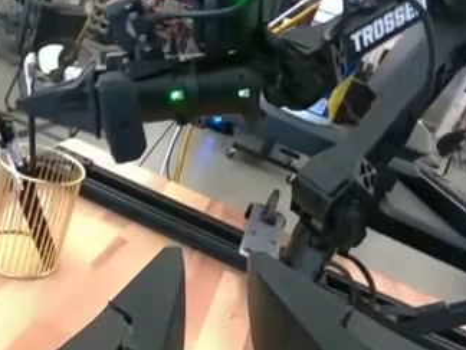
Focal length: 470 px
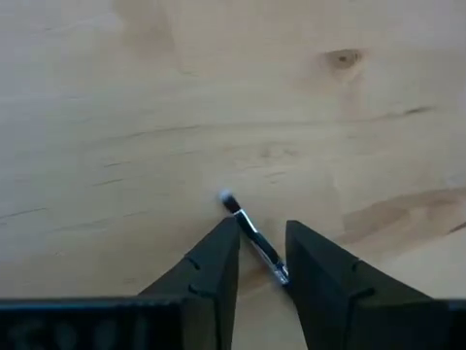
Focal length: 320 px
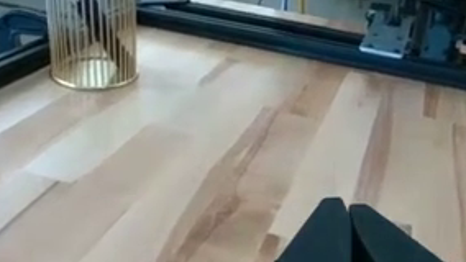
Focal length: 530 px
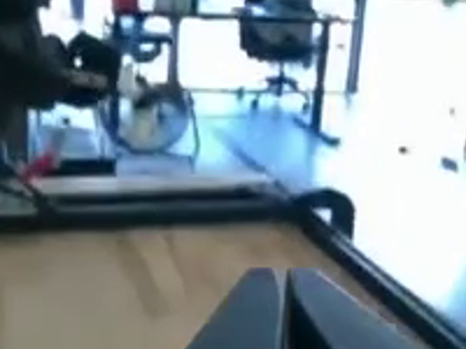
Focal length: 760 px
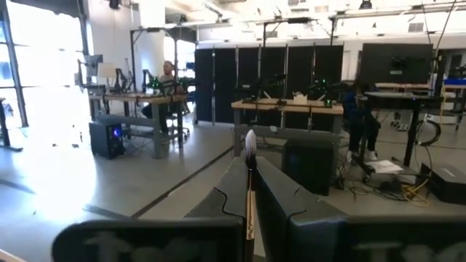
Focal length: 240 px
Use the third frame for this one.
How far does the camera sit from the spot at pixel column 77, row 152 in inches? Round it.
16 inches
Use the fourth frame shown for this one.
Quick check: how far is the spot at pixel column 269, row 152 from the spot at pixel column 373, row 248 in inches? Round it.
60 inches
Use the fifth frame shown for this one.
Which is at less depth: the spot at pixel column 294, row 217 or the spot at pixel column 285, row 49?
the spot at pixel column 294, row 217
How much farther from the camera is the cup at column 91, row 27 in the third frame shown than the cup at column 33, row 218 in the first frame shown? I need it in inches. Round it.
3 inches
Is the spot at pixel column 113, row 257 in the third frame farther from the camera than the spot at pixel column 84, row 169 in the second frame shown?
yes
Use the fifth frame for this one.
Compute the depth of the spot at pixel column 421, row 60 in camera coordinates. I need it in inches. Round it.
111 inches
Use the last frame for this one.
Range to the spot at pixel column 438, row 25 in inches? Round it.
153 inches
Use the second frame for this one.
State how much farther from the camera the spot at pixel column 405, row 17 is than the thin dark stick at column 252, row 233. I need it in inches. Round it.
1 inch
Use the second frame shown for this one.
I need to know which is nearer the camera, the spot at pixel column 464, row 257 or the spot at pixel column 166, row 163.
the spot at pixel column 166, row 163
